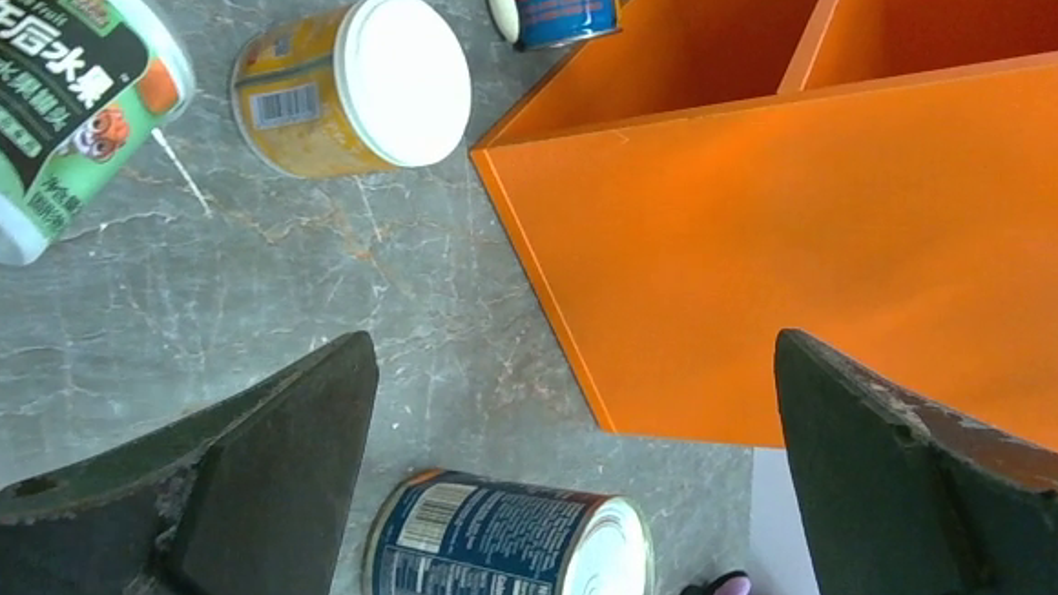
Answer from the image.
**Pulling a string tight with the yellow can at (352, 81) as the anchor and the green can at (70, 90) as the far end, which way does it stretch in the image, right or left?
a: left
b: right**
a: left

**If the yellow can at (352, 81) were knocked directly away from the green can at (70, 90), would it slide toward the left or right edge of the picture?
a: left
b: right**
b: right

